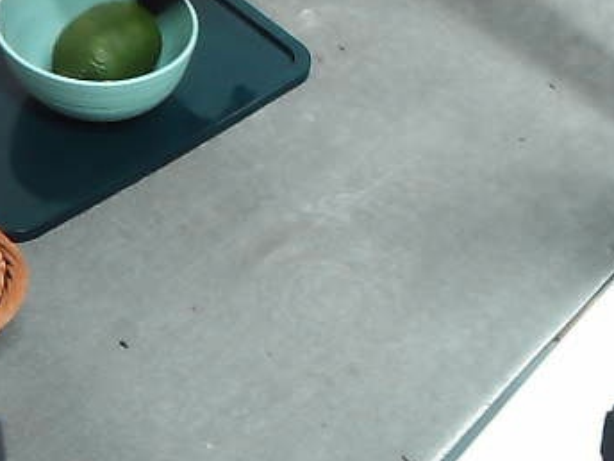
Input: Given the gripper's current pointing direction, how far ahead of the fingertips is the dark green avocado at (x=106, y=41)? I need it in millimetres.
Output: 395
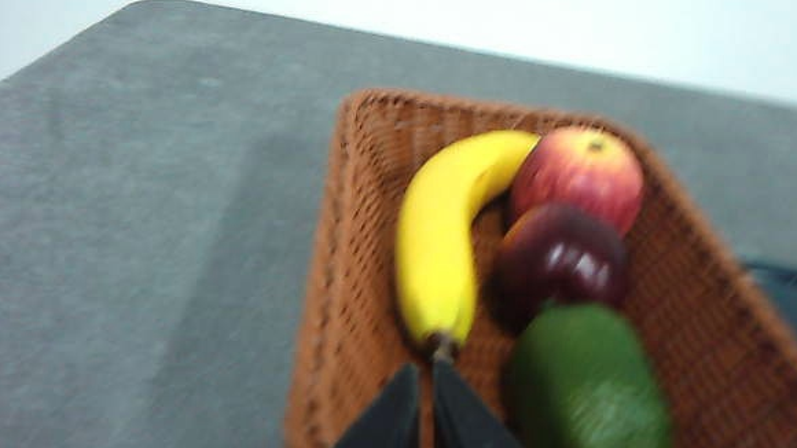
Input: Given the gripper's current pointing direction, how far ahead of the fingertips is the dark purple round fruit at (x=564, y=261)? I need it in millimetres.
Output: 149
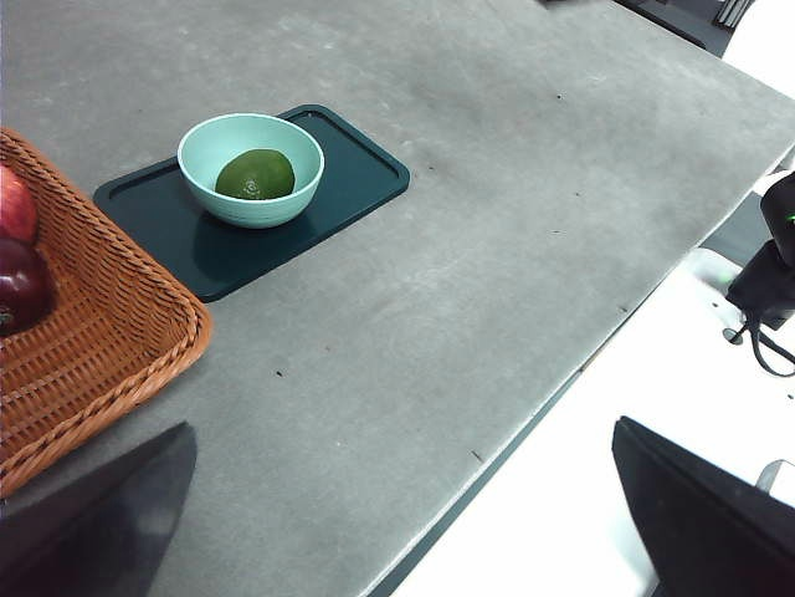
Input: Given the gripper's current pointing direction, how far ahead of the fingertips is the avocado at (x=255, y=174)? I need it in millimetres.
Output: 392
